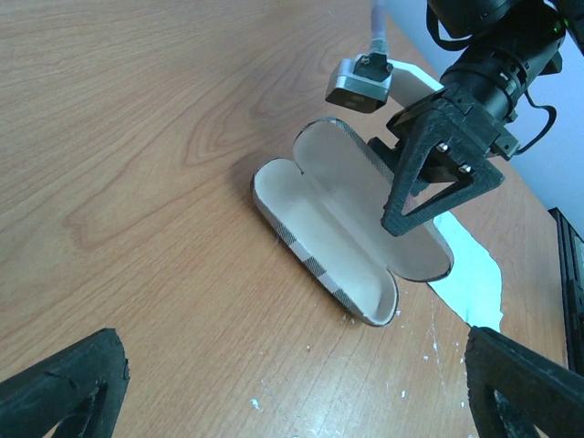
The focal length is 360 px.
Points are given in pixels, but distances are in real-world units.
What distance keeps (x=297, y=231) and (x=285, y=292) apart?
0.049 meters

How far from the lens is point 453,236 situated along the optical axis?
1.452 feet

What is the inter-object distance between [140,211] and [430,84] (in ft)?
0.706

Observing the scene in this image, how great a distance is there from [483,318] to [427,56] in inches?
21.32

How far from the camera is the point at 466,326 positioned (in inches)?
14.89

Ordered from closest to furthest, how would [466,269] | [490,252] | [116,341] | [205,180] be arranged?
1. [116,341]
2. [205,180]
3. [466,269]
4. [490,252]

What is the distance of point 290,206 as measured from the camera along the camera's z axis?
0.934ft

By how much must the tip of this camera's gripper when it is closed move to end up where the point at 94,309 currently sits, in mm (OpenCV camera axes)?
(-103, 12, 90)

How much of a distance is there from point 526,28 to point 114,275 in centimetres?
32.1

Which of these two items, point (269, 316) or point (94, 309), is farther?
point (269, 316)

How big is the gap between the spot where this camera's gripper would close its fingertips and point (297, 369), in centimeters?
15.9

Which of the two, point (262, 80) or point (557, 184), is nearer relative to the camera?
point (262, 80)

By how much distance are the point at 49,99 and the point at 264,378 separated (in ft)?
0.716

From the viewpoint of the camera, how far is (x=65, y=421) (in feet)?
0.263

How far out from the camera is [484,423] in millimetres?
84

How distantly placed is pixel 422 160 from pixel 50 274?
0.725ft

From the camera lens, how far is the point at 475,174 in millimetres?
226

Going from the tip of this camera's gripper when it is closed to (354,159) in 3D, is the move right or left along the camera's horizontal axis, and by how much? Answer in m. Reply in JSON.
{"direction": "right", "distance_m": 0.047}

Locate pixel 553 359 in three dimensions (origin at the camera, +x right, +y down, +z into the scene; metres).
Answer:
(0.345, 0.181, 0.461)

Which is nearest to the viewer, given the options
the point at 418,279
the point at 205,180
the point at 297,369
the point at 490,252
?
the point at 297,369

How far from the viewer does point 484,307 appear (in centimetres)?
41.3

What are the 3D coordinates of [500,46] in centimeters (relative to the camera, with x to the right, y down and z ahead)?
(15.2, -12.4, 25.4)

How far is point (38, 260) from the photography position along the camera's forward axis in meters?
0.180

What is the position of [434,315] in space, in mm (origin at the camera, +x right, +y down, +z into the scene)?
(145, 95, 353)

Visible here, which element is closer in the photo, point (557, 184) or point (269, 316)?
point (269, 316)

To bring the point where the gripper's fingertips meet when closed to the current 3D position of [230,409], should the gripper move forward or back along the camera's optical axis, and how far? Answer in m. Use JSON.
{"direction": "forward", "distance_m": 0.108}

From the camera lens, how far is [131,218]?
0.217 meters
